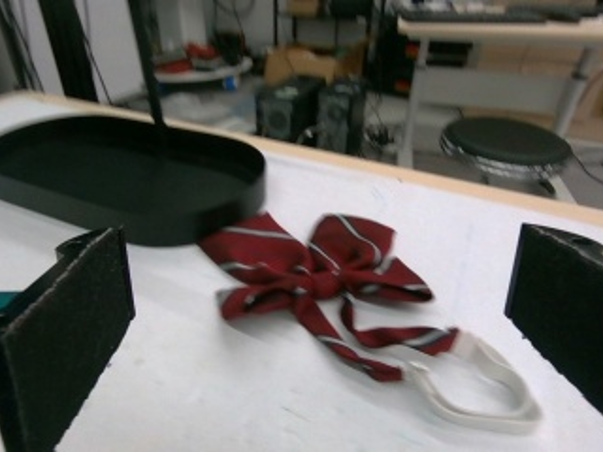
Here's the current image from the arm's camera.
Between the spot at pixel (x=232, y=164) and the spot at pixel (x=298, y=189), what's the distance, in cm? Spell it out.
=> eight centimetres
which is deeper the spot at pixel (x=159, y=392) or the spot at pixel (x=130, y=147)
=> the spot at pixel (x=130, y=147)
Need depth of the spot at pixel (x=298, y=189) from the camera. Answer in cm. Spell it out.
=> thirty-nine centimetres
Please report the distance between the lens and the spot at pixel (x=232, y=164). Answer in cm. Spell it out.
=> forty-two centimetres
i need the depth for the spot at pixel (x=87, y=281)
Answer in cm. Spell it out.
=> seven centimetres
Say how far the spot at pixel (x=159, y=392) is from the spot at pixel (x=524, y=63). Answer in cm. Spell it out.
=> two hundred forty centimetres
